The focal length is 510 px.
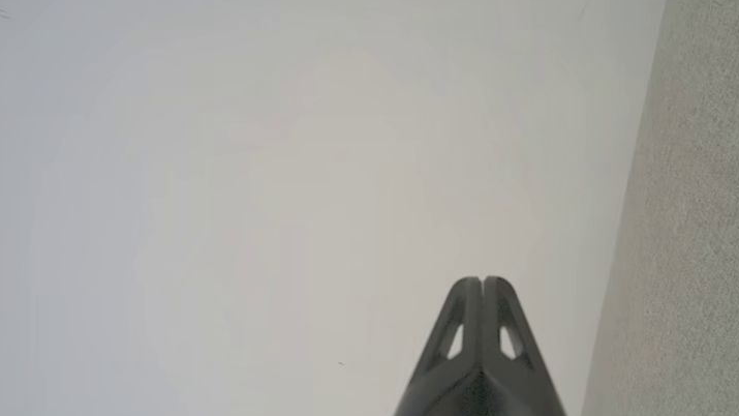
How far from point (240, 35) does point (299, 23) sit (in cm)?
5.8

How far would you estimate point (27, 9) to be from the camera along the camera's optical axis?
0.540m

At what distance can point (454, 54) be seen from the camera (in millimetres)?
522

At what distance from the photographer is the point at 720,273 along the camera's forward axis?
0.696ft

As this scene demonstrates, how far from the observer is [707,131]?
9.00 inches

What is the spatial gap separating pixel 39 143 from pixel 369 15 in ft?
1.214

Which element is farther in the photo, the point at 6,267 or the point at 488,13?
the point at 6,267

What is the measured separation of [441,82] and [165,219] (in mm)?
346

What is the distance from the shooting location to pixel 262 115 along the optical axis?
1.869 ft

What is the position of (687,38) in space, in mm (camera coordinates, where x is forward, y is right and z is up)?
(258, 178, 96)

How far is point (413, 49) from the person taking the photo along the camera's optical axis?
0.525 m

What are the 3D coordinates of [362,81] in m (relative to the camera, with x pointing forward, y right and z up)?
(0.544, -0.006, 0.132)

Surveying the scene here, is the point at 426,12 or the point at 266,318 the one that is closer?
the point at 426,12

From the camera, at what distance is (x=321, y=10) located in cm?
52.1

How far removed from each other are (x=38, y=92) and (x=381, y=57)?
344mm

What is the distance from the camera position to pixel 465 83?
20.91 inches

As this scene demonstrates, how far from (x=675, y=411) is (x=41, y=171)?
2.111ft

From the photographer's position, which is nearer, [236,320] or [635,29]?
[635,29]

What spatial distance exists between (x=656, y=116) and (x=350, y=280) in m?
0.417

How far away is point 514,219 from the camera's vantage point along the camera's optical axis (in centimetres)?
58.2

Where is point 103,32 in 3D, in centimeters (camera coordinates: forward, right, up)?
(54.3, -25.0, 16.8)
